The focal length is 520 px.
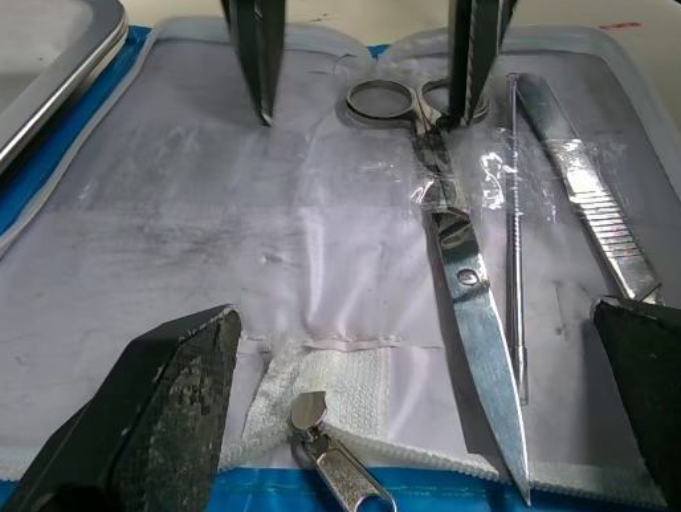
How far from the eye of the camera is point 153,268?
11.7 centimetres

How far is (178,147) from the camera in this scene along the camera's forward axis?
0.487 feet

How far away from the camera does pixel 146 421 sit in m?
0.062

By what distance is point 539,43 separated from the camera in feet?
0.613

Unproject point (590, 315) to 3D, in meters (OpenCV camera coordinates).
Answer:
(0.051, 0.012, 0.103)

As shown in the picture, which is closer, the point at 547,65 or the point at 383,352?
the point at 383,352

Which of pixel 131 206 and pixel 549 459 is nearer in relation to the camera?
pixel 549 459

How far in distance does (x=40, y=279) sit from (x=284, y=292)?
0.054 m

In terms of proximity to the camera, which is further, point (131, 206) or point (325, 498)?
point (131, 206)

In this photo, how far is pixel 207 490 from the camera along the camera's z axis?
3.15 inches

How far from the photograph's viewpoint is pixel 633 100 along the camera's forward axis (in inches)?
6.30

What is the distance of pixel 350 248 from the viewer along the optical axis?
118mm

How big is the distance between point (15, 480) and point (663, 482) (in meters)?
0.103

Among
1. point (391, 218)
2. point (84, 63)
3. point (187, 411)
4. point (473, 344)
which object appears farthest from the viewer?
point (84, 63)

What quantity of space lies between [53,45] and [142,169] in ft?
0.355

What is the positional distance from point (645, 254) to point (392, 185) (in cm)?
6.2

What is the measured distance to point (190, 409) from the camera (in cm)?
7.3

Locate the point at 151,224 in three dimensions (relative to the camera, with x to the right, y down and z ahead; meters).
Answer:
(-0.045, -0.007, 0.127)

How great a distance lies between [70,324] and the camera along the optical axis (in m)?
0.108

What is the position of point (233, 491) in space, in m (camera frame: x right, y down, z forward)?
(-0.018, 0.039, 0.085)

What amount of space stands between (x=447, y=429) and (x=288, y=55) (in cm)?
14.7

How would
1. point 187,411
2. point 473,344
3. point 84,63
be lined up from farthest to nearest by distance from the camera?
point 84,63 > point 473,344 > point 187,411
